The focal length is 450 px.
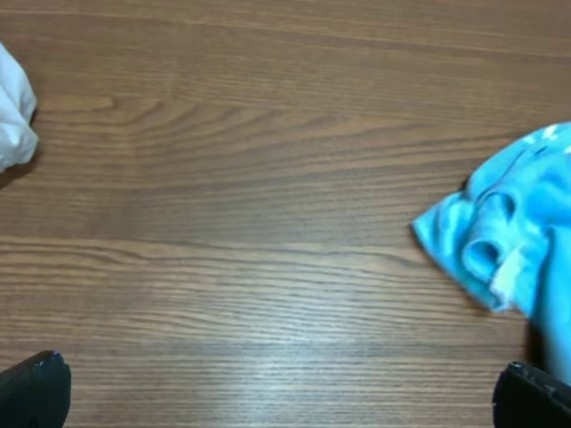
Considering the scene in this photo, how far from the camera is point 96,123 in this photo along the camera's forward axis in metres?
0.353

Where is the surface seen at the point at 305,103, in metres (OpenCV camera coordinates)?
(0.017, -0.096, 0.391)

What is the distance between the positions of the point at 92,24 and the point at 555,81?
0.444 meters

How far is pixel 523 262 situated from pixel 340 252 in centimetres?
14.5

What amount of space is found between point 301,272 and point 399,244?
0.082 m

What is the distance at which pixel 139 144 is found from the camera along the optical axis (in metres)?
0.351

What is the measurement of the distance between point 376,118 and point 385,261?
0.131 m

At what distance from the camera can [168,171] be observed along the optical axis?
0.346 metres

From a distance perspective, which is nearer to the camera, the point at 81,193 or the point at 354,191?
the point at 81,193

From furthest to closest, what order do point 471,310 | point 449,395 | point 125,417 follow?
point 471,310 > point 449,395 > point 125,417

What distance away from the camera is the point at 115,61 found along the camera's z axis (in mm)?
379

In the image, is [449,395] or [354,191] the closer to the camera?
[449,395]

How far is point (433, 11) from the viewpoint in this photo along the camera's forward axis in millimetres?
463

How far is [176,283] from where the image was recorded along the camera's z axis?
313 mm

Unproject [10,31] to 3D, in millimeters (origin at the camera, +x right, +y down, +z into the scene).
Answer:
(-231, -153, 376)

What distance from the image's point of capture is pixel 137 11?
0.404 meters

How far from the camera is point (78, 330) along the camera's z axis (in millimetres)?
291

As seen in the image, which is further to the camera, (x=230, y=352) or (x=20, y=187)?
(x=20, y=187)

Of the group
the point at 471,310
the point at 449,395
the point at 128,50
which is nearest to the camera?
the point at 449,395

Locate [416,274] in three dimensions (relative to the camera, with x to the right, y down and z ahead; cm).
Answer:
(10.0, 4.7, 34.3)

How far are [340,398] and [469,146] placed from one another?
0.245 metres

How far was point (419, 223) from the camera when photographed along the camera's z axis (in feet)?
1.172

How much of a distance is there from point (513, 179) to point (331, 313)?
188 mm
